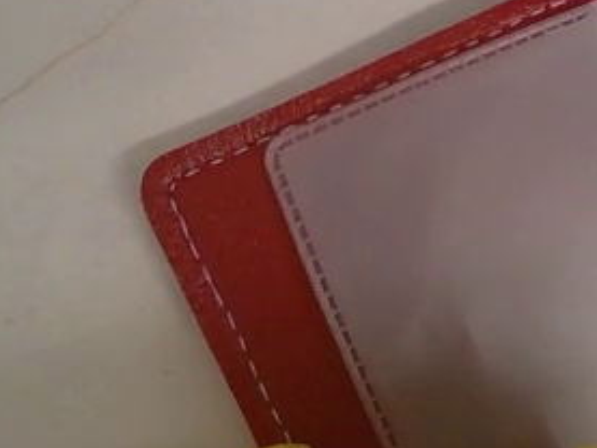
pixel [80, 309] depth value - 10 cm.
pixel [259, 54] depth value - 11 cm.
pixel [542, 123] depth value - 10 cm.
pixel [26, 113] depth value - 10 cm.
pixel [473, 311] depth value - 10 cm.
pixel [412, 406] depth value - 10 cm.
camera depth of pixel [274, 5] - 11 cm.
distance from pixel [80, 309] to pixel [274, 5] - 4 cm.
